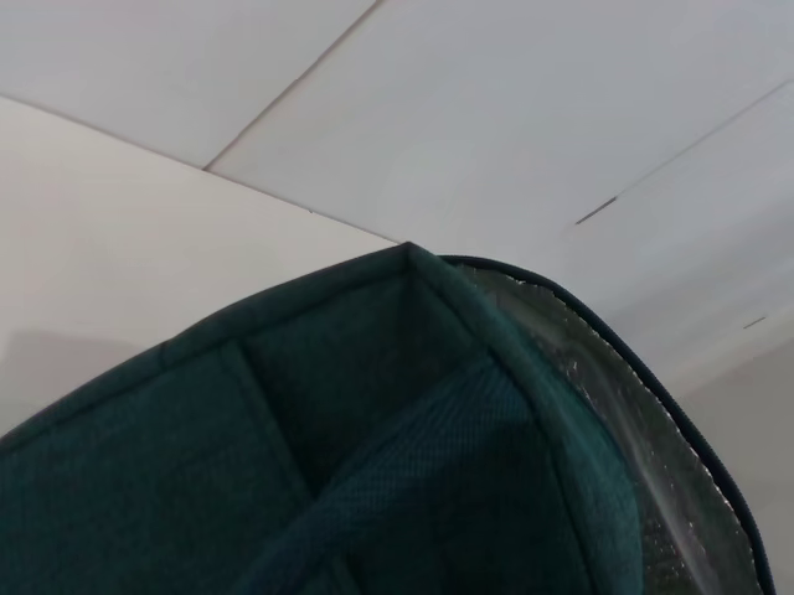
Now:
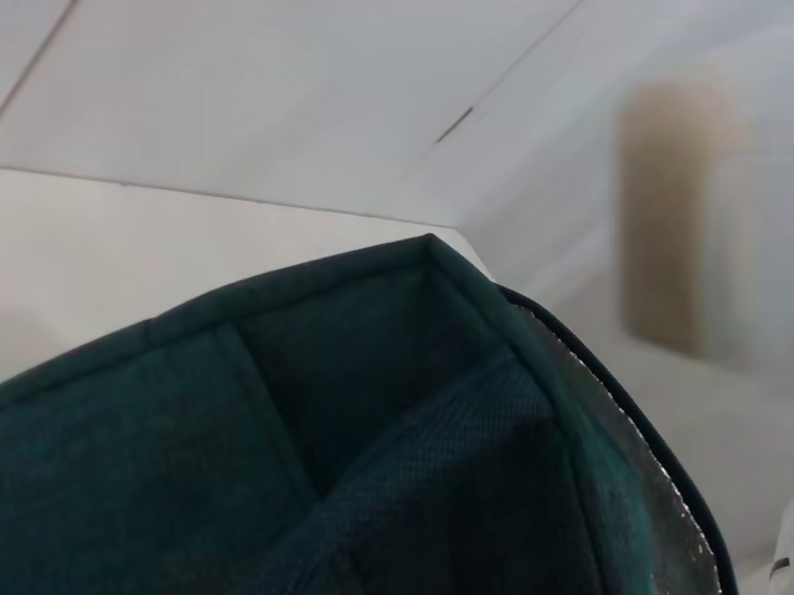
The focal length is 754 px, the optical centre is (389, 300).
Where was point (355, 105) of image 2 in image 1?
[515, 177]
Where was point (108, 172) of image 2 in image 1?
[302, 199]
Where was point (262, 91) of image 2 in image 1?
[443, 150]
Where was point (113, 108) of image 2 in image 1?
[325, 145]
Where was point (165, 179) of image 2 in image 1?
[343, 213]
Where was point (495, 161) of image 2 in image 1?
[625, 253]
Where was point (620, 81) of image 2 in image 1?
[758, 197]
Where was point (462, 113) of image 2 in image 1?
[606, 201]
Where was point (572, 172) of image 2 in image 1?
[694, 278]
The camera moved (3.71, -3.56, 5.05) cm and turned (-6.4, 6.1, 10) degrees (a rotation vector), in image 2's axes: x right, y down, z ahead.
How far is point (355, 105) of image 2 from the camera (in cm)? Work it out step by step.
Match in image 1: (515, 177)
Lens distortion: small
Corrected for the turn = (515, 177) rotated by (6.4, -6.1, -10) degrees = (405, 77)
Shift in x = 405 - 355 = 50 px
Pixels from centre = 405 - 389 = 16 px
Depth = (focal length × move right - pixels from centre × move ahead) / shift = (754 × 3.71 - 16 × 5.05) / 50 = (2797.34 - 80.8) / 50 = 2716.54 / 50 = 54.3 cm
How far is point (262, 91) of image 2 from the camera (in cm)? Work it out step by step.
Match in image 1: (443, 150)
Lens distortion: small
Corrected for the turn = (443, 150) rotated by (6.4, -6.1, -10) degrees = (328, 60)
Shift in x = 328 - 262 = 66 px
Pixels from centre = 328 - 389 = -61 px
Depth = (focal length × move right - pixels from centre × move ahead) / shift = (754 × 3.71 - (-61) × 5.05) / 66 = (2797.34 - (-308.05)) / 66 = 3105.39 / 66 = 47.1 cm
